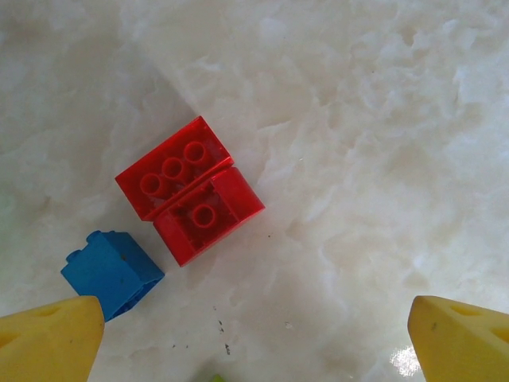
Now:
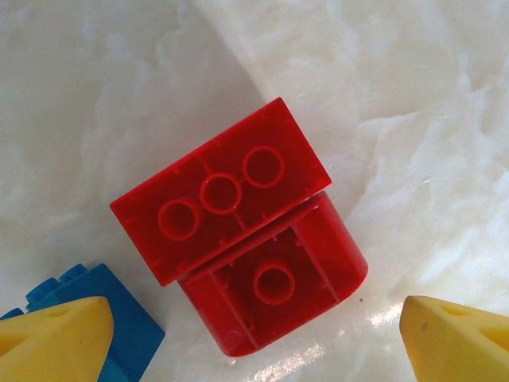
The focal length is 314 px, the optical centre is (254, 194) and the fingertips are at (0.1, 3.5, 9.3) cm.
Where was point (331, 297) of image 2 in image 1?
[234, 219]
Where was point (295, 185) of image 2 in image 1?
[211, 160]
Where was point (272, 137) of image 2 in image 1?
[198, 136]
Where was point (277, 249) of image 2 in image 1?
[205, 196]
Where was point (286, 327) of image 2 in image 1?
[212, 240]
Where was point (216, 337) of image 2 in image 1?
[173, 252]
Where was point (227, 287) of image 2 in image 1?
[177, 218]
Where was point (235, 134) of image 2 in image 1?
[178, 136]
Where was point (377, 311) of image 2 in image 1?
[280, 243]
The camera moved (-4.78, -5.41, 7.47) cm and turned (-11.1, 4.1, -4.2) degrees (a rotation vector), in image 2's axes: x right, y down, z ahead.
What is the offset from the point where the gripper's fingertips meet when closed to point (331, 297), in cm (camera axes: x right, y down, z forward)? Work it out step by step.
Match in image 1: (234, 219)
Lens distortion: small
Without the rotation = (234, 219) rotated by (11.1, -4.1, 4.2) degrees = (212, 156)
Shift in y = 156 - 297 = -141 px
Pixels from centre = 156 - 194 = -38 px
Depth = (focal length · move down - pixels from centre · move ahead) / shift = (314 · (-5.41) - (-38) · 7.47) / (-141) = (-1698.74 - (-283.86)) / (-141) = -1414.88 / (-141) = 10.0 cm
Right of the camera = (x - centre x) · depth / focal length = (331 - 254) · 10.0 / 314 = 2.5 cm
Down from the camera = (y - centre y) · depth / focal length = (297 - 194) · 10.0 / 314 = 3.3 cm
Offset = (right, down, depth) - fingertips = (2.5, 3.3, 10.0) - (0.1, 3.5, 9.3) = (2.4, -0.2, 0.7) cm
Between the fingers? maybe
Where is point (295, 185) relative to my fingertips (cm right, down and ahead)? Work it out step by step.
Match in image 1: (211, 160)
Lens distortion: small
Without the rotation = (211, 160) rotated by (11.1, -4.1, 4.2) degrees = (191, 91)
Shift in x = 191 - 295 = -104 px
Pixels from centre = 191 - 254 = -63 px
Depth = (focal length · move right - pixels from centre · move ahead) / shift = (314 · (-4.78) - (-63) · 7.47) / (-104) = (-1500.92 - (-470.61)) / (-104) = -1030.31 / (-104) = 9.9 cm
Right of the camera = (x - centre x) · depth / focal length = (295 - 254) · 9.9 / 314 = 1.3 cm
Down from the camera = (y - centre y) · depth / focal length = (185 - 194) · 9.9 / 314 = -0.3 cm
Offset = (right, down, depth) - fingertips = (1.3, -0.3, 9.9) - (0.1, 3.5, 9.3) = (1.2, -3.8, 0.6) cm
Between the fingers? no
